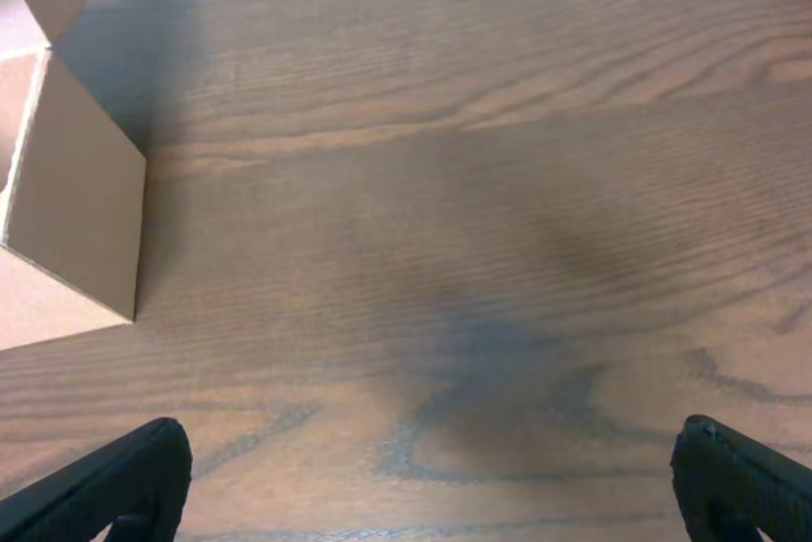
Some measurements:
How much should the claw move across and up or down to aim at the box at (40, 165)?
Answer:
20.0 cm left, 1.5 cm up
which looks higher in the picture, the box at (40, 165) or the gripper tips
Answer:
the box at (40, 165)
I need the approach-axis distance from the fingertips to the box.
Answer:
18.2 cm
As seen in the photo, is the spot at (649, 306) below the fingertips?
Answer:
no
